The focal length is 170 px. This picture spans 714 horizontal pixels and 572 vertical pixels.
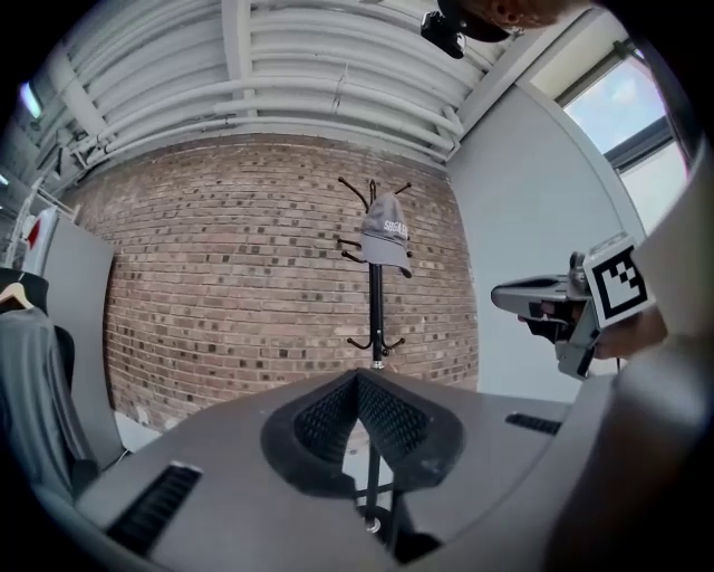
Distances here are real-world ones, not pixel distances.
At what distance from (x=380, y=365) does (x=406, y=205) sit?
1.123 m

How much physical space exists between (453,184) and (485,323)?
4.361 ft

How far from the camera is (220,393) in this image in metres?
0.644

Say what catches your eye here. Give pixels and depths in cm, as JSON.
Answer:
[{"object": "cap", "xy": [386, 241], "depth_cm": 40.1}]

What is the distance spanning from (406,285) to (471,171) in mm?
1276

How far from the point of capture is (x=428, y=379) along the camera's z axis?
942 millimetres

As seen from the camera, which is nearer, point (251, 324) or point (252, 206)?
point (251, 324)

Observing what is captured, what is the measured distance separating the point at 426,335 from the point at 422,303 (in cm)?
20.9

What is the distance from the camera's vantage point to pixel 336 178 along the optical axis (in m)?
1.066

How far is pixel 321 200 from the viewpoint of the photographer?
99.9cm

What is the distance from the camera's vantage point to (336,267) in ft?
3.067

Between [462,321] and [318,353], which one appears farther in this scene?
[462,321]

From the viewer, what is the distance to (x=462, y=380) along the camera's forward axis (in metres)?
1.001

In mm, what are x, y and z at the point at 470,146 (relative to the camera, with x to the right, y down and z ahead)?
(1068, -1322, 1144)

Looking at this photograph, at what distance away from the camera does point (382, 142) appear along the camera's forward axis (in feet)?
4.040

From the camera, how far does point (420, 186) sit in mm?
1272

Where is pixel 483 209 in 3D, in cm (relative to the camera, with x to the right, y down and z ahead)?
(102.5, -62.4, 111.3)
